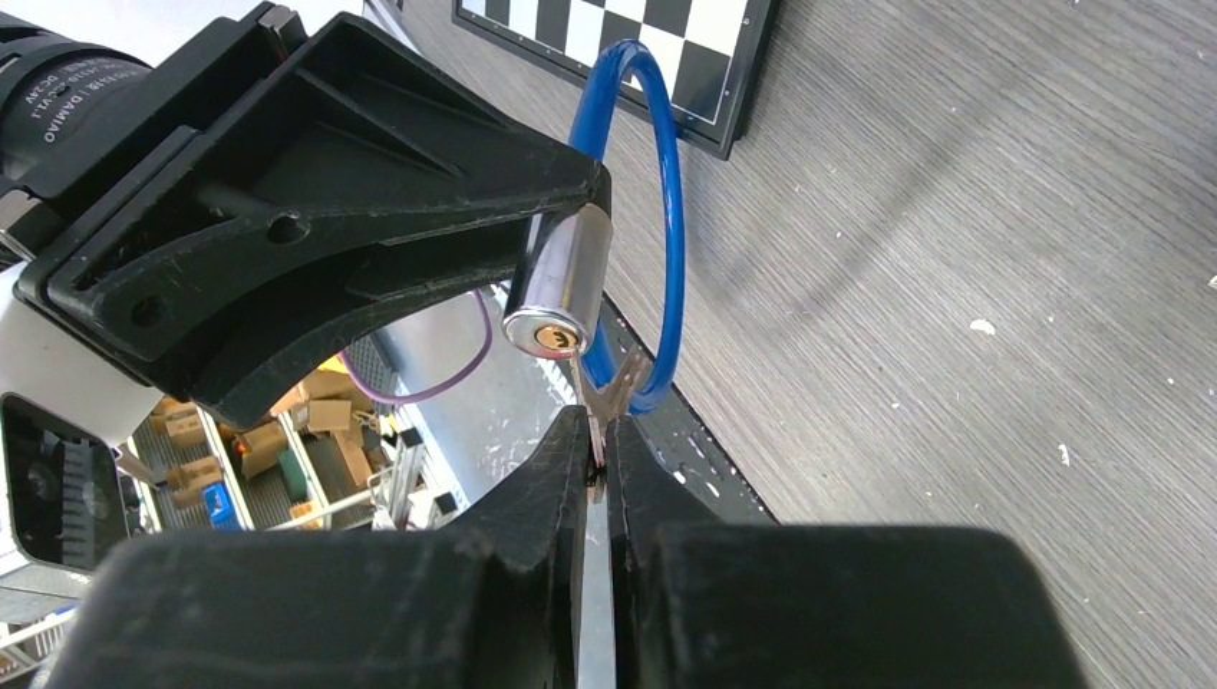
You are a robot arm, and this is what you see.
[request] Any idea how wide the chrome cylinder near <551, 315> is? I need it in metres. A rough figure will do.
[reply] 0.02 metres
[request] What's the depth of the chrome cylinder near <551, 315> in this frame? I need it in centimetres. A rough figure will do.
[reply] 16 centimetres
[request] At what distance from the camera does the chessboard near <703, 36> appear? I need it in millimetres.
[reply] 333 millimetres
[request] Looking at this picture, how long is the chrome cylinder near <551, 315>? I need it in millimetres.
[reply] 41 millimetres
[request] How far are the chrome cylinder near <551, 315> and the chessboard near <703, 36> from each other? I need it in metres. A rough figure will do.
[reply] 0.24 metres
